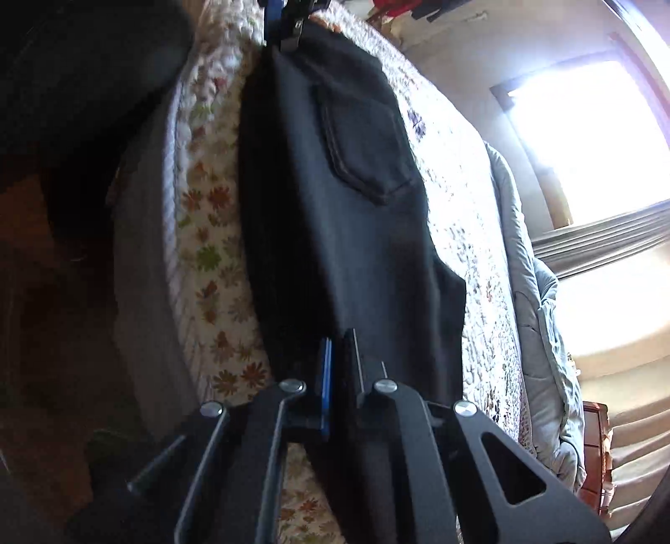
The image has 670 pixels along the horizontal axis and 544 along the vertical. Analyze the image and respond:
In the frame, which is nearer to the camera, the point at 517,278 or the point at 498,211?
the point at 517,278

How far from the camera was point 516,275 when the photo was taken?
0.918 meters

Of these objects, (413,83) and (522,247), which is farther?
(522,247)

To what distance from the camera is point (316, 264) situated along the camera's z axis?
15.3cm

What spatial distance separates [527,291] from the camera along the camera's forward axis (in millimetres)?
862

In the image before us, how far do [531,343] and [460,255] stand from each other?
2.366 ft

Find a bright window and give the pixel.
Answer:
[594,138]

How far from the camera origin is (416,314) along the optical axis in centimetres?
22.1

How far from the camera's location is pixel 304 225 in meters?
0.159

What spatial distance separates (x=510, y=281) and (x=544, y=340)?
297 mm

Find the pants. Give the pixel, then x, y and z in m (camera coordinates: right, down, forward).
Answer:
(335, 188), at (-0.001, -0.066, 0.191)

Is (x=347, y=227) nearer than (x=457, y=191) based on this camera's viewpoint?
Yes

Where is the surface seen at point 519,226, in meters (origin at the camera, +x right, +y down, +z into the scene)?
(0.905, -0.240, 1.024)

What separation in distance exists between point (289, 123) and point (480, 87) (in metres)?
2.593

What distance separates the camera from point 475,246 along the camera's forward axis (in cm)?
50.2

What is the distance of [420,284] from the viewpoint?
0.741 feet

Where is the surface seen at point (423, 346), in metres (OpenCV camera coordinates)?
(0.078, 0.064, 0.216)

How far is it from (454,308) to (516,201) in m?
1.289

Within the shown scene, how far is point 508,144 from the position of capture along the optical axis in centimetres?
162.9
